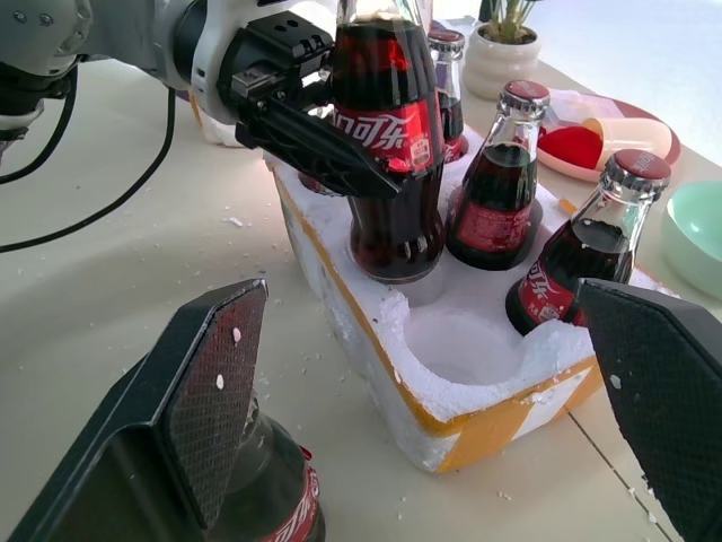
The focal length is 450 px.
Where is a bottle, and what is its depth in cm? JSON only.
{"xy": [595, 245], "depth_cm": 22.9}
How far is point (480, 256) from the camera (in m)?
0.307
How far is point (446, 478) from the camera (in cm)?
28.5
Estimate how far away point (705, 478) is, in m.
0.063
